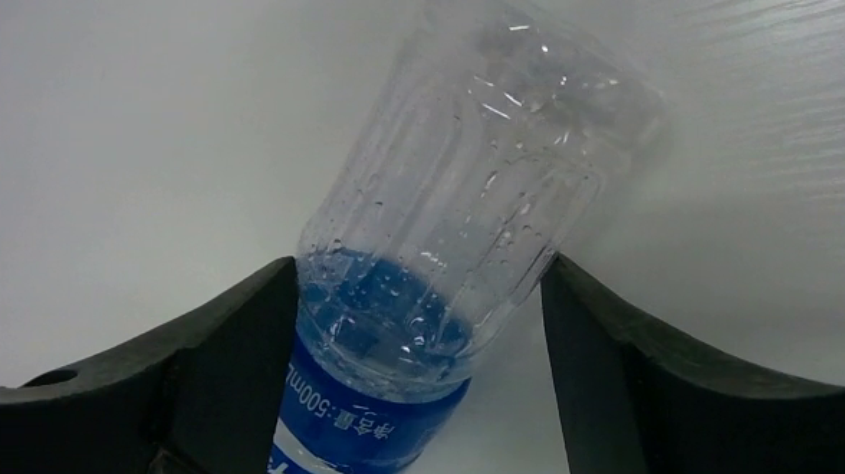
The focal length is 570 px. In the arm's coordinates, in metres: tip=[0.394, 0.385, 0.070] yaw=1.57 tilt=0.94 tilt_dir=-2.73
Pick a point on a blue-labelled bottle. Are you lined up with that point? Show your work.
Blue-labelled bottle: at (467, 207)
Where the gripper would land if lowered vertically: (448, 262)
Offset right in the picture ≈ 0.003 m
Offset up in the picture ≈ 0.015 m
Picture right, in the arm's axes = (cos(yaw), sin(yaw)) = (cos(1.57), sin(1.57)) = (0.001, 1.000)
Picture up, in the arm's axes = (-sin(yaw), cos(yaw)) = (-1.000, 0.001)
Move = offset right * picture right + offset up * picture up = 0.003 * (0.001, 1.000) + 0.015 * (-1.000, 0.001) = (-0.015, 0.003) m
New position = tip + move = (0.394, 0.385) + (-0.015, 0.003) = (0.379, 0.388) m
Distance to move = sqrt((-0.015)^2 + 0.003^2) = 0.015 m
Lined up (within 0.02 m)? 0.015 < 0.02, so yes
